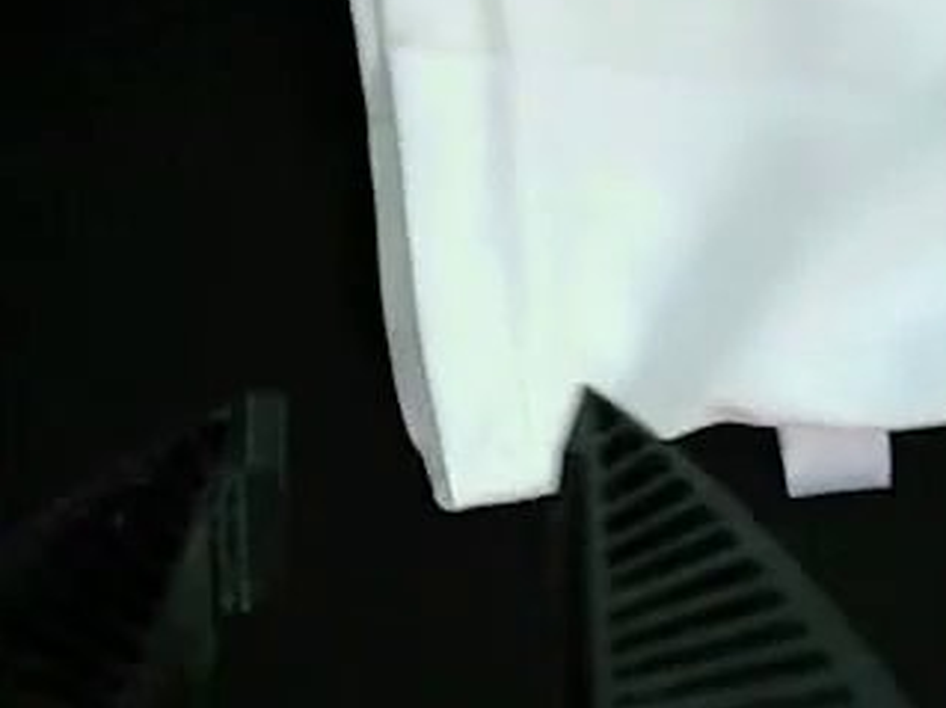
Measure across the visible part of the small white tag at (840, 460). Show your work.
Actual size ≈ 1.5 cm
Edge pixels: (784, 460), (891, 460)
Size in the image = 891 - 784 = 107 px
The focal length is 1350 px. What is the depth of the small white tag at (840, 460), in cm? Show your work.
Depth = focal length × actual size / size in the image = 1350 × 1.5 / 107 = 18.9 cm
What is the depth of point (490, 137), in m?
0.19
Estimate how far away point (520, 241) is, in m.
0.19
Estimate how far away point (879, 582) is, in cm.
19.4
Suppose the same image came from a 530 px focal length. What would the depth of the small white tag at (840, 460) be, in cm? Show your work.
Depth = focal length × actual size / size in the image = 530 × 1.5 / 107 = 7.4 cm
